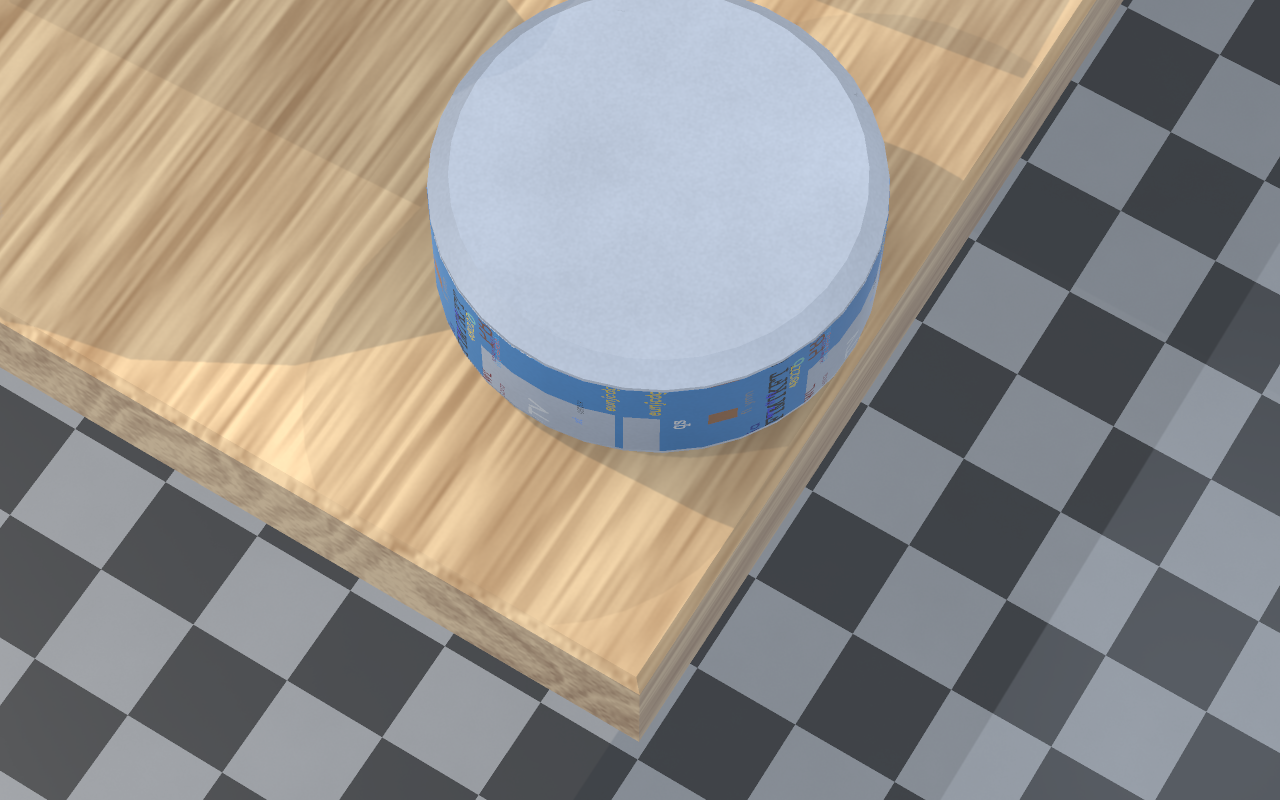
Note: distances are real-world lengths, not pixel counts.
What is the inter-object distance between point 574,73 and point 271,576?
78.0 centimetres

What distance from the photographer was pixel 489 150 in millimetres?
630

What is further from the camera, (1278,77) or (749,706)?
(1278,77)

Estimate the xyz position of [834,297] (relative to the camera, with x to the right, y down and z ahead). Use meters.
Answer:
(0.035, -0.018, 0.619)

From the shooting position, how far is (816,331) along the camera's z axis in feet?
2.029

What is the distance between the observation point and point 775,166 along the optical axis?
0.629 metres

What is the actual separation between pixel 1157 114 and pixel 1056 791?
313mm

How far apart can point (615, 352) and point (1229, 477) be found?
0.840m

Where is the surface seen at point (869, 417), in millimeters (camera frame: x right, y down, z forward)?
(95, 7, 1425)

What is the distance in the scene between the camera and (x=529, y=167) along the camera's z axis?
62.8cm

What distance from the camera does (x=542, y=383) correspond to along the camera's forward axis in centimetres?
62.4

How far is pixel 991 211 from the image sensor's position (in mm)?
1467

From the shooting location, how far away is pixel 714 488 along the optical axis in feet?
2.099

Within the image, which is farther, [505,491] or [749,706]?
[749,706]

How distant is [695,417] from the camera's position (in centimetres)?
62.6

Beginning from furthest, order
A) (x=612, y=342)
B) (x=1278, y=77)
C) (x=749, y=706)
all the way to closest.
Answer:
(x=1278, y=77) > (x=749, y=706) > (x=612, y=342)
